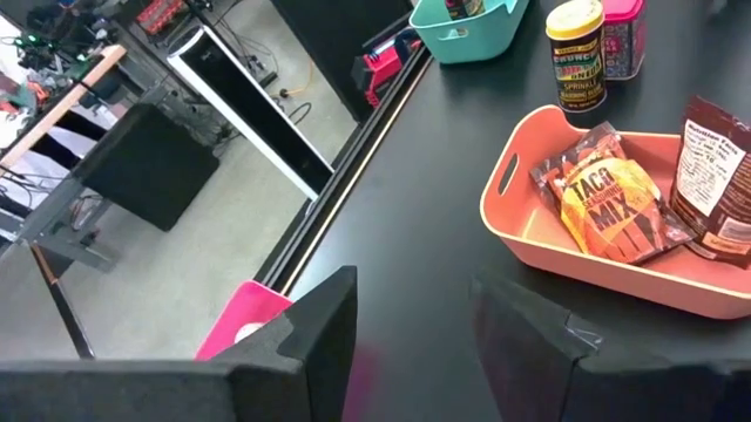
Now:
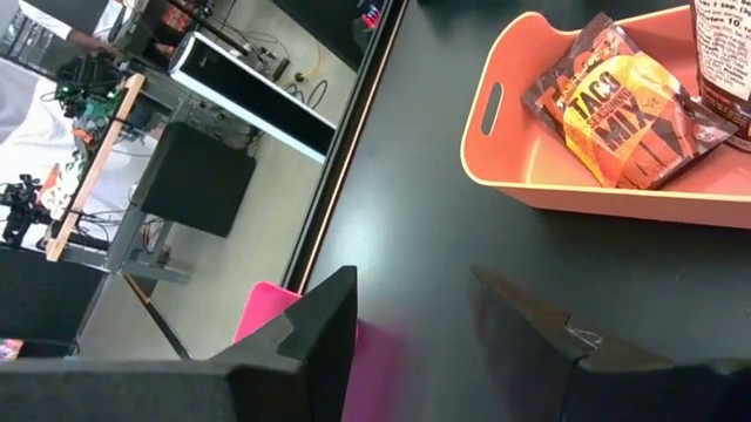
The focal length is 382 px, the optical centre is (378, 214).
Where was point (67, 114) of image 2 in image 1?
[22, 63]
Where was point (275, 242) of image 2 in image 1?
[220, 247]
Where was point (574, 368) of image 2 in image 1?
on the gripper
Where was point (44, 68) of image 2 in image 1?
[9, 11]
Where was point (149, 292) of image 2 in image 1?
[59, 272]
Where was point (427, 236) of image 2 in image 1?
[421, 270]
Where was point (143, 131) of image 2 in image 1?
[107, 103]
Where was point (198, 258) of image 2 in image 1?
[129, 247]
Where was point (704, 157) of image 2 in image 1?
[668, 252]
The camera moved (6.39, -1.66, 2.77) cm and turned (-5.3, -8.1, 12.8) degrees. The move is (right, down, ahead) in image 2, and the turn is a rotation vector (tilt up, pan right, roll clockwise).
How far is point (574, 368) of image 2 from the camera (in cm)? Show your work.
Same point in image 1: it moves with the camera, so can't triangulate
Depth ≈ 5.7 cm
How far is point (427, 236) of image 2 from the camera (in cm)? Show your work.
Same point in image 1: (421, 270)
Lens distortion: small
Corrected for the turn = (421, 270) rotated by (5.3, 8.1, -12.8) degrees = (484, 218)
Shift in x = 484 - 427 = 57 px
Pixels from centre = 484 - 378 = 106 px
Depth = (focal length × move right - pixels from centre × move ahead) / shift = (382 × 6.39 - 106 × 2.77) / 57 = (2440.98 - 293.62) / 57 = 2147.36 / 57 = 37.7 cm
